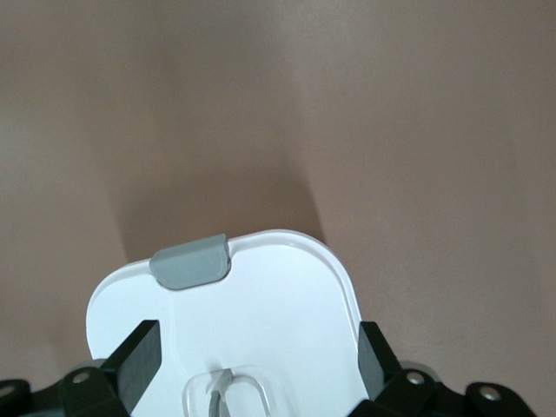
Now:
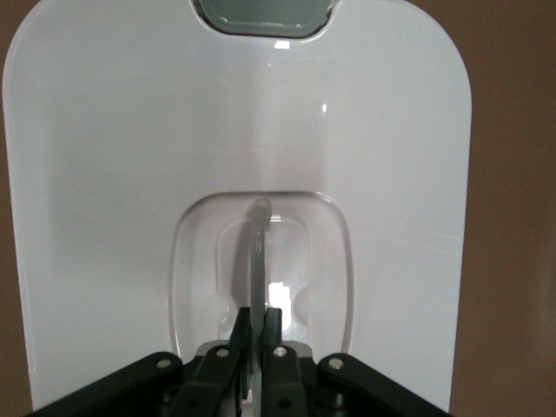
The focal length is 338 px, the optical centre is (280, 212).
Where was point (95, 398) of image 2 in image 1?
on the gripper
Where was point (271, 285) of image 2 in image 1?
out of view
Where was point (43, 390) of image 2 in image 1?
out of view
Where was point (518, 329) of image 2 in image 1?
out of view
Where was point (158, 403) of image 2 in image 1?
on the gripper
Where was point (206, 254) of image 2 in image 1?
out of view
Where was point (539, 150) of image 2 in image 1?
out of view
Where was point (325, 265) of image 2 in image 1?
out of view
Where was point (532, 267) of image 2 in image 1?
out of view
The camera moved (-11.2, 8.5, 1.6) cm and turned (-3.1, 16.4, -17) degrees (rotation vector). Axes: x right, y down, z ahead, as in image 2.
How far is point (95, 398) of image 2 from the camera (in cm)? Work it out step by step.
Same point in image 1: it moves with the camera, so can't triangulate
Depth ≈ 9.4 cm
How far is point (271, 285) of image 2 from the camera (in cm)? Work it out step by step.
Same point in image 1: out of view, so can't triangulate
Depth ≈ 18.5 cm
